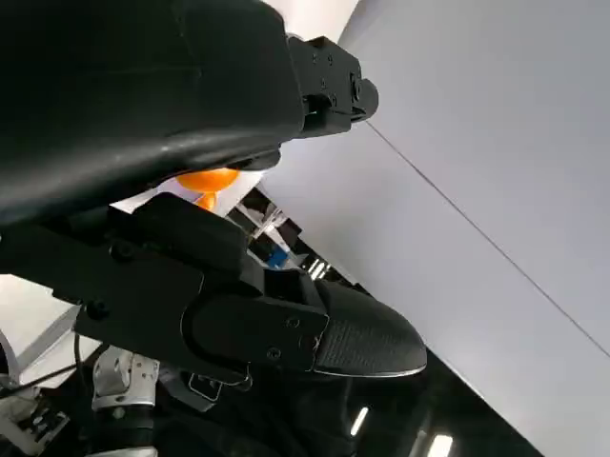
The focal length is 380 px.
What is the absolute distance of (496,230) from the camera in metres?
0.58

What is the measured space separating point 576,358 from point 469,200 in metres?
0.36

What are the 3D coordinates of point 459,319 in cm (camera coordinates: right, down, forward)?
(29.3, 17.6, 73.2)

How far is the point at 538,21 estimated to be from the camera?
0.41 meters

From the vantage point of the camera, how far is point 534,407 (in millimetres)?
780

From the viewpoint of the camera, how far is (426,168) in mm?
579

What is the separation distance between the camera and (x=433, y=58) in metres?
0.48

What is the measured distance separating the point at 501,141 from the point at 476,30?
0.14m

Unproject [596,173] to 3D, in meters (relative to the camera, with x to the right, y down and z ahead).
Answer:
(0.361, -0.071, 0.468)

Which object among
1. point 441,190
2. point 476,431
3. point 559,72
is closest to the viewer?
point 559,72

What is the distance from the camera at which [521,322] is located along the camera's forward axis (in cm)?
66.4

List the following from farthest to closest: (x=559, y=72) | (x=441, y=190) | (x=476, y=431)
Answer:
(x=476, y=431) > (x=441, y=190) > (x=559, y=72)

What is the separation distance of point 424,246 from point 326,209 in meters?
0.20

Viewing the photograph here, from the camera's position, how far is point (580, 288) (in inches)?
22.48

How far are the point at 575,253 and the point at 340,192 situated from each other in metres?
0.38

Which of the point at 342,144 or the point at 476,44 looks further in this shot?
the point at 342,144

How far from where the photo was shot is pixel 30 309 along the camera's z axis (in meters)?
0.31

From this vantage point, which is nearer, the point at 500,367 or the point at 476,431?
the point at 500,367

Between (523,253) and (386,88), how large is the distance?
0.33 metres

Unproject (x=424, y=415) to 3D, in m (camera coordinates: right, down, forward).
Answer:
(0.771, 1.258, 2.512)

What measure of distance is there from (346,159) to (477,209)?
0.739 feet

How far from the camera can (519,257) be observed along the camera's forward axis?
58.9 centimetres
